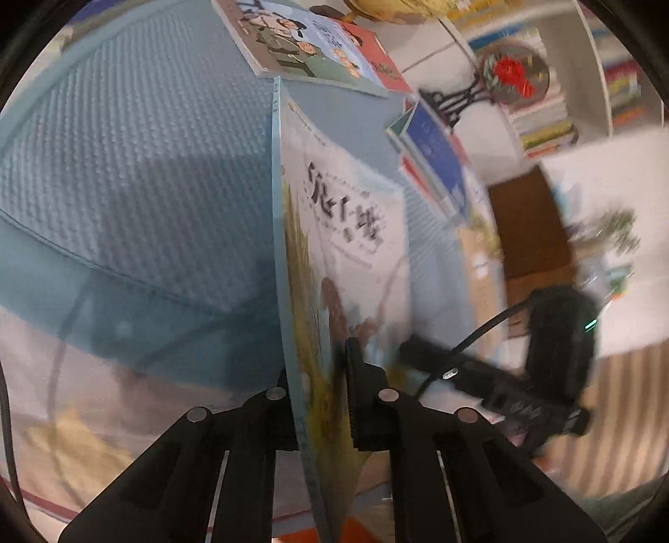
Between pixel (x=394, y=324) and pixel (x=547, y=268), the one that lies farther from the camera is pixel (x=547, y=268).
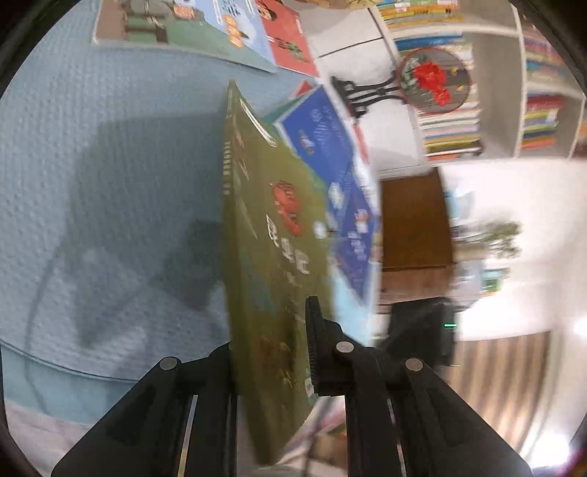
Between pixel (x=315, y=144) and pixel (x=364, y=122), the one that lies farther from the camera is pixel (x=364, y=122).
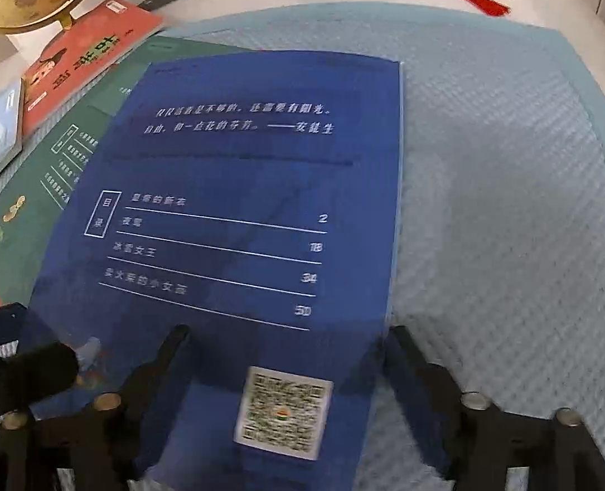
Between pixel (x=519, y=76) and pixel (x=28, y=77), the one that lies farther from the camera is pixel (x=28, y=77).
